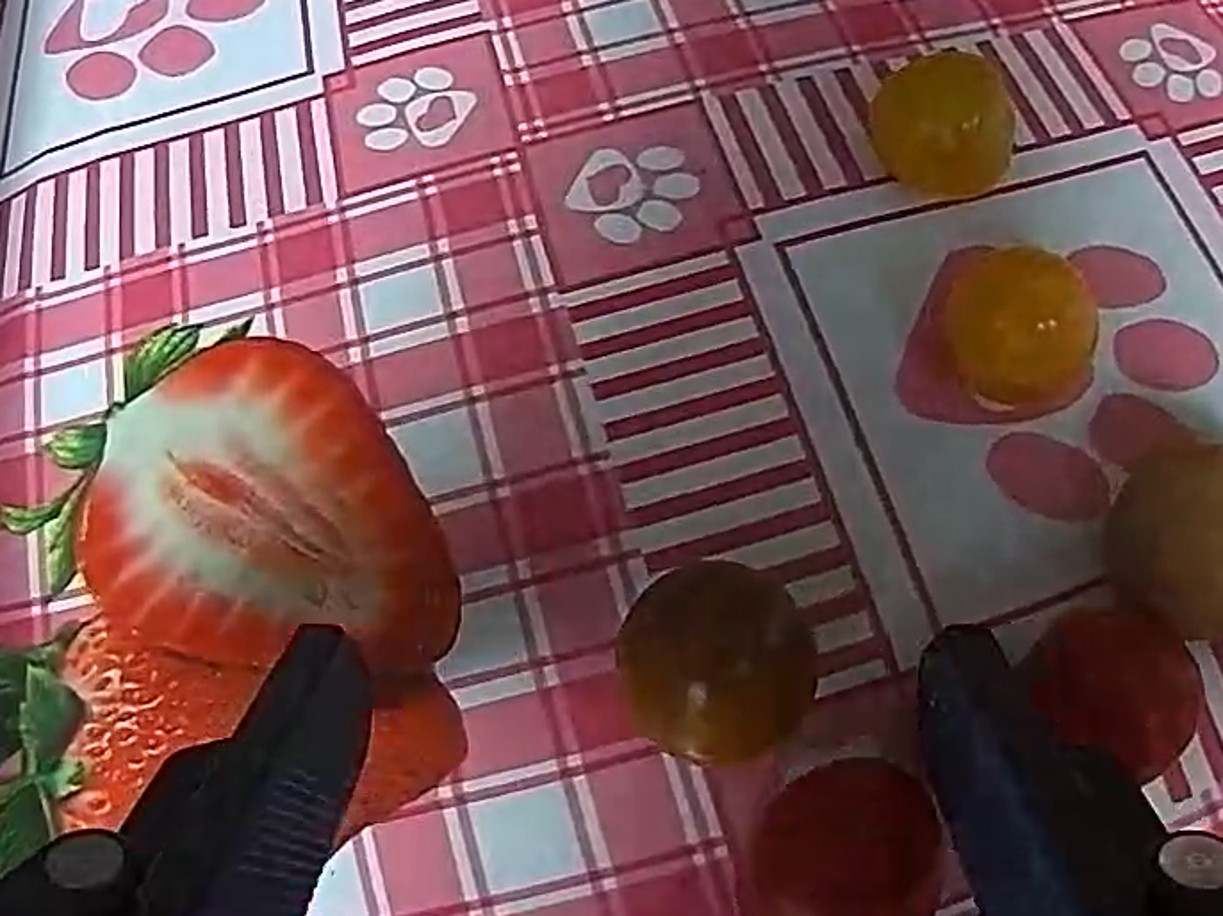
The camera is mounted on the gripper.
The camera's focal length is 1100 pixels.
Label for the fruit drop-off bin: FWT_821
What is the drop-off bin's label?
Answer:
FWT_821
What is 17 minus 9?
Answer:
It's 8.
i wonder if the dull greenish-brown little tomato at (717, 658) is wider than 3.5 centimetres
Answer:
no
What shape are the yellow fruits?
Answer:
They are round, like little balls.
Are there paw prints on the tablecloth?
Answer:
Yes, there are.
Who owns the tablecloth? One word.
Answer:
Unknown
